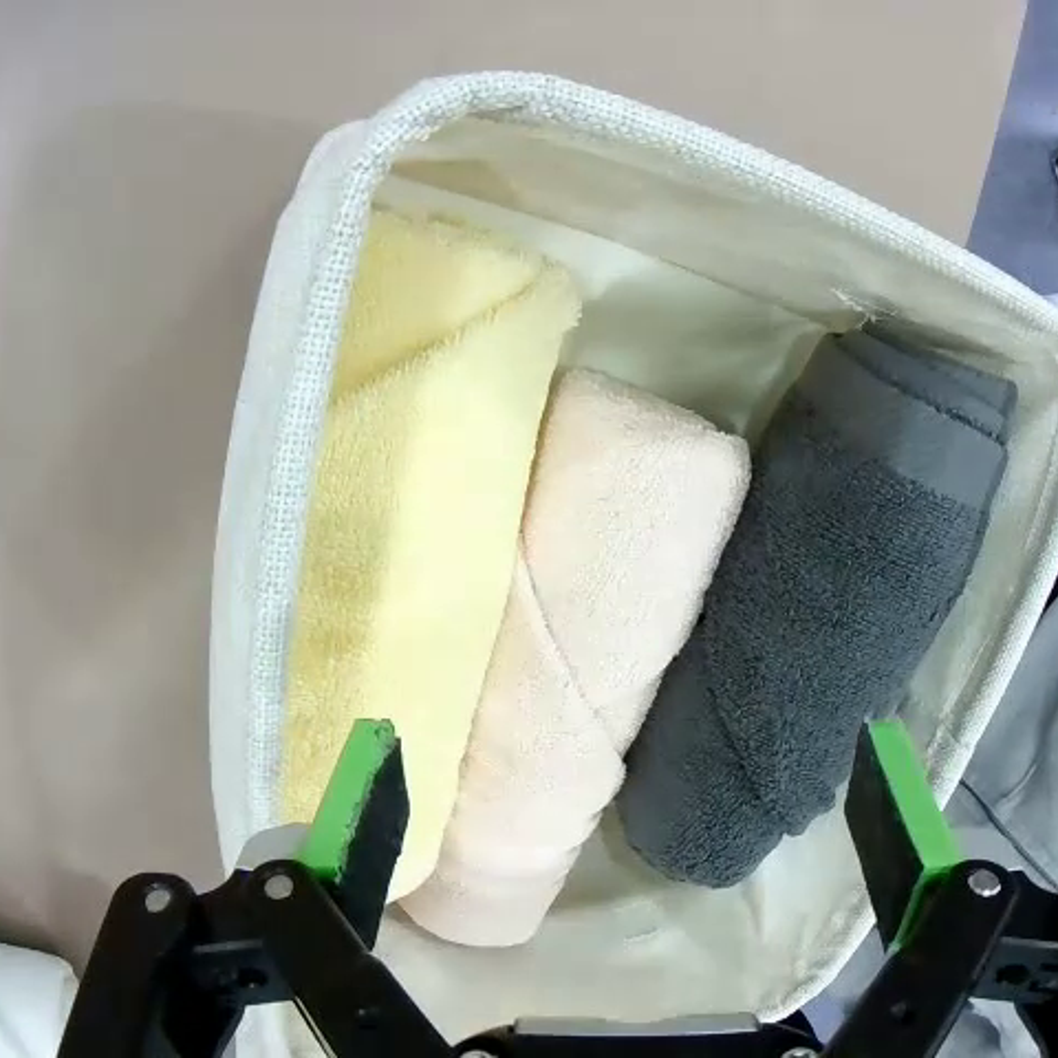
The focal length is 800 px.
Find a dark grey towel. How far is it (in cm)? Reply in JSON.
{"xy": [845, 563], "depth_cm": 23.3}
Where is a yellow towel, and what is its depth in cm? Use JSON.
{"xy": [457, 325], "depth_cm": 18.6}
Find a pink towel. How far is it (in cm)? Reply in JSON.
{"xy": [638, 486], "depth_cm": 22.9}
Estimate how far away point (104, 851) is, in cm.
27.1
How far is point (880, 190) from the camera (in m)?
0.309
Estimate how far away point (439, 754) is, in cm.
23.5
